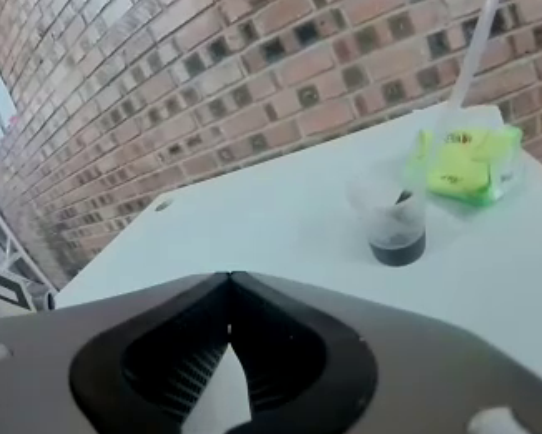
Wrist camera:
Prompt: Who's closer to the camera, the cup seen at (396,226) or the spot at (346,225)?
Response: The nearer one is the cup seen at (396,226).

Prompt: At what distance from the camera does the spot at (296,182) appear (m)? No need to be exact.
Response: Somewhere near 0.44 metres.

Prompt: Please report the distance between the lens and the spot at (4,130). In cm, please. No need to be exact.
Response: The depth is 81 centimetres.

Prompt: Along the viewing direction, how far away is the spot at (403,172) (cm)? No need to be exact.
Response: The spot at (403,172) sits about 32 centimetres away.

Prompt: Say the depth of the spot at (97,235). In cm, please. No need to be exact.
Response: It's roughly 103 centimetres from the lens.

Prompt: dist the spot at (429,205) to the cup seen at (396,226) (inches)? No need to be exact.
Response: roughly 4 inches

